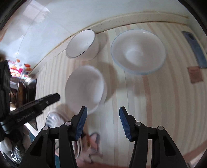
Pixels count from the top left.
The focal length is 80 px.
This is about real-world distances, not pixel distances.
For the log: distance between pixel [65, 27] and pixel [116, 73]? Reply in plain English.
It comes to 9.4 in.
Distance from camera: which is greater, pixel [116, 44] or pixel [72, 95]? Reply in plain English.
Probably pixel [72, 95].
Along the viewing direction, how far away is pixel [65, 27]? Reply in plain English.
It's about 7.8 in away.
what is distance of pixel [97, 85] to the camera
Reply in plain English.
8.3 in from the camera.
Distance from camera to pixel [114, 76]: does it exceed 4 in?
Yes
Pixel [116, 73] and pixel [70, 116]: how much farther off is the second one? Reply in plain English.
Estimated 1.6 in.
